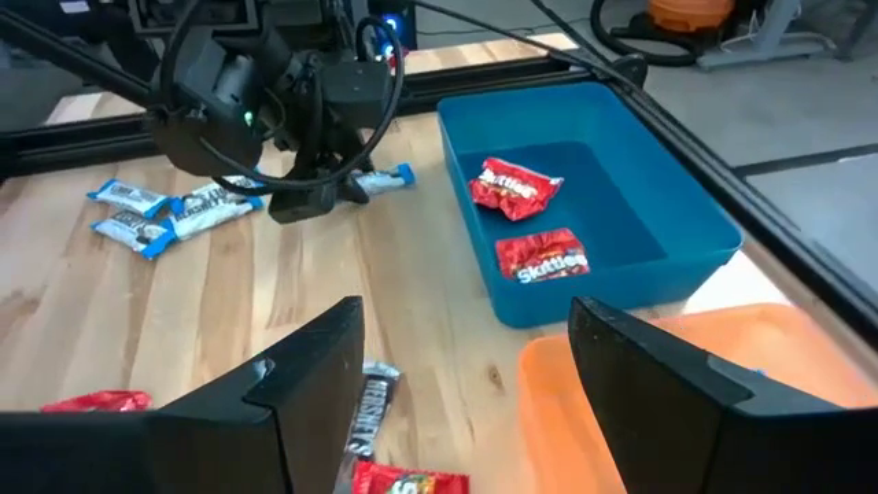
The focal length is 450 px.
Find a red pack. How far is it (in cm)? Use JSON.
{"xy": [511, 190], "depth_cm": 43.3}
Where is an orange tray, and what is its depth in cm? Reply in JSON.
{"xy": [763, 336], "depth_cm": 29.0}
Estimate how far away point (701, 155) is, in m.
0.468
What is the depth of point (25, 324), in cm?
35.8
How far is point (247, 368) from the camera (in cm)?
6.8
